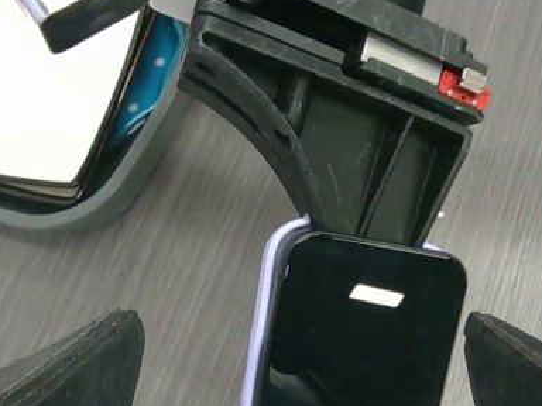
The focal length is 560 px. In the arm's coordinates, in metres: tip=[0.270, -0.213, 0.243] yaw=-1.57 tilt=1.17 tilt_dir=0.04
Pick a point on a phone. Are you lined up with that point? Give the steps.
Phone: at (357, 316)
Going straight down, the gripper lands at: (317, 344)
Offset right in the picture ≈ 0.013 m
Offset up in the picture ≈ 0.009 m
Picture right, in the arm's axes = (cos(yaw), sin(yaw)) = (cos(-1.57), sin(-1.57)) = (0.001, -1.000)
Picture up, in the arm's axes = (-sin(yaw), cos(yaw)) = (1.000, 0.001)
Move = offset right × picture right + offset up × picture up = 0.013 × (0.001, -1.000) + 0.009 × (1.000, 0.001) = (0.009, -0.013) m
Goal = tip + move = (0.270, -0.213) + (0.009, -0.013) = (0.279, -0.226) m
Length of the move = √(0.009² + (-0.013)²) = 0.016 m
Lined up (within 0.02 m)? 0.016 < 0.02, so yes
